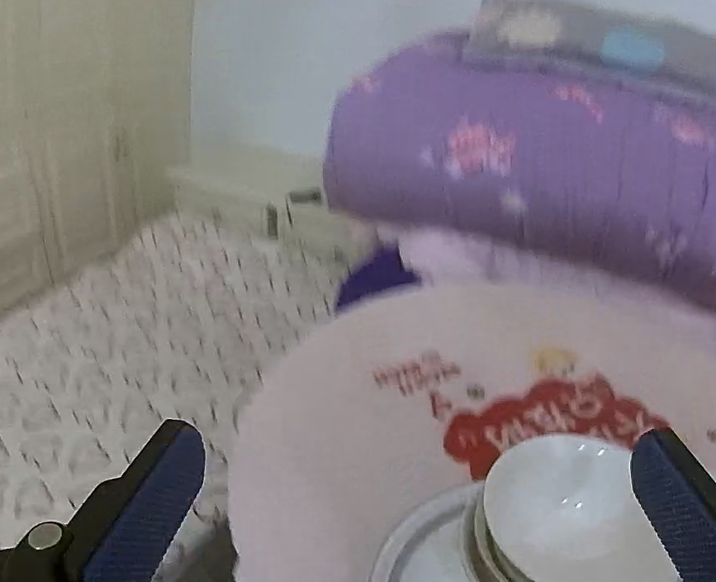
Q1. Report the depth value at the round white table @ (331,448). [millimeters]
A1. roughly 432 millimeters

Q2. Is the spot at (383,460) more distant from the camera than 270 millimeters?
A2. yes

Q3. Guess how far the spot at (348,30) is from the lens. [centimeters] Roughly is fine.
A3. roughly 154 centimeters

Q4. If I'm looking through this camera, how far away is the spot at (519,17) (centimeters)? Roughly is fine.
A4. roughly 99 centimeters

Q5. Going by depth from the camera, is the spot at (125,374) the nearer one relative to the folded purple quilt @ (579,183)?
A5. no

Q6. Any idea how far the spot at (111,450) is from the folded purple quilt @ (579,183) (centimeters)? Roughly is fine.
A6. roughly 94 centimeters

